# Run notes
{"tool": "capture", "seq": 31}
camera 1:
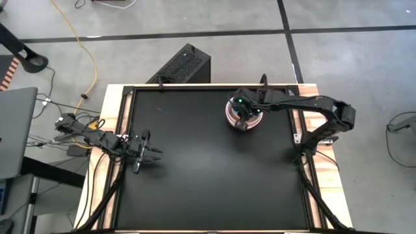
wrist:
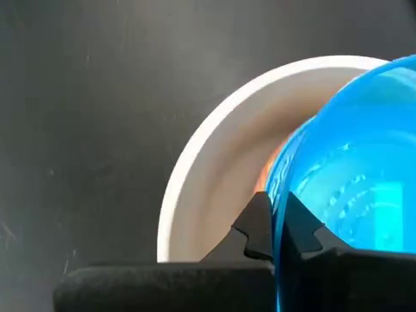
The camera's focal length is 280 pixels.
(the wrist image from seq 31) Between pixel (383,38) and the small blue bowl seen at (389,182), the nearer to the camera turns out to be the small blue bowl seen at (389,182).
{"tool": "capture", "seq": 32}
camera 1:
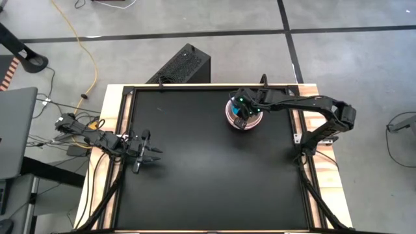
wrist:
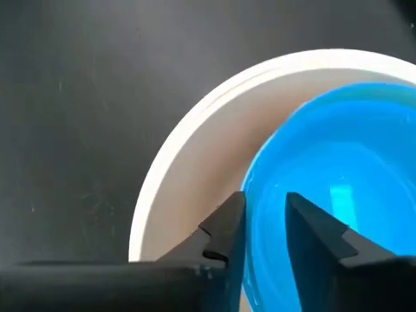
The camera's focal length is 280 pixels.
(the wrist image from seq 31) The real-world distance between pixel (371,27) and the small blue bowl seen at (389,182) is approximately 16.6 cm.
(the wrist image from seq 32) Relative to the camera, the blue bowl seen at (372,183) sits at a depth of 12.4 cm.
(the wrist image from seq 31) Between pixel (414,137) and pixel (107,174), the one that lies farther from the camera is pixel (107,174).
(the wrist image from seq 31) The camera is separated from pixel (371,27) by 22.7 cm.
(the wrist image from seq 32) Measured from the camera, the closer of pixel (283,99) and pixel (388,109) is pixel (388,109).
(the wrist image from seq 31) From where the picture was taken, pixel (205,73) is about 22.6 cm away.
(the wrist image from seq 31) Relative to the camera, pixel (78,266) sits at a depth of 20.4 cm.
